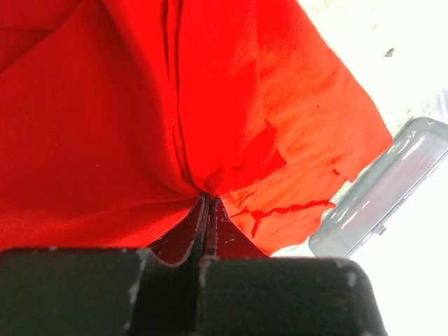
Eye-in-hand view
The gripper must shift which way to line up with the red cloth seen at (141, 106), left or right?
Left

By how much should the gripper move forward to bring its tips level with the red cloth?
1.1cm

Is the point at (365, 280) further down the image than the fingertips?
Yes

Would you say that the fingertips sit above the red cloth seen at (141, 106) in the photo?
No

